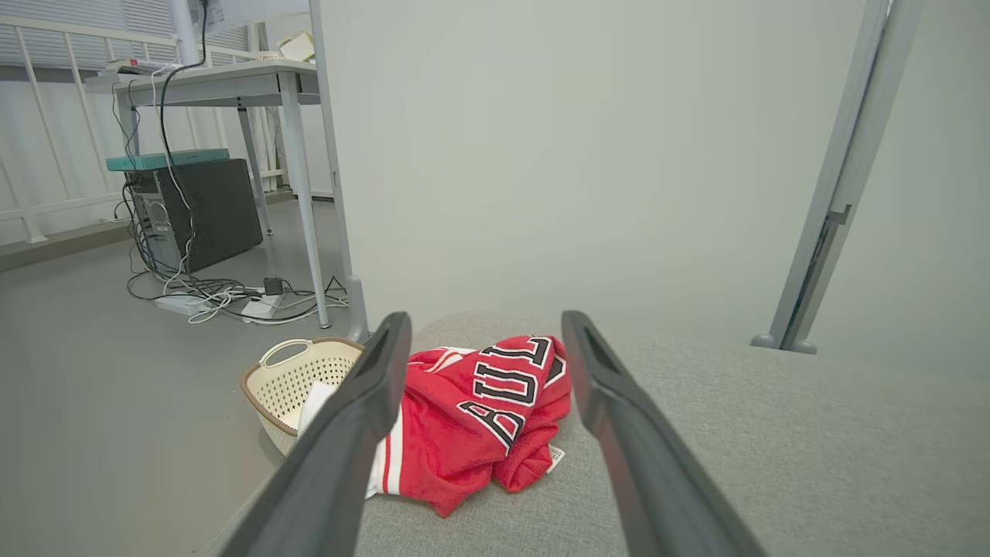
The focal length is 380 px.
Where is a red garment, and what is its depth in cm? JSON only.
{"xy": [486, 399], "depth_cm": 29.4}
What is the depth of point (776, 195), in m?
0.655
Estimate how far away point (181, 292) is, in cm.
148.5
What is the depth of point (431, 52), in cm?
74.2
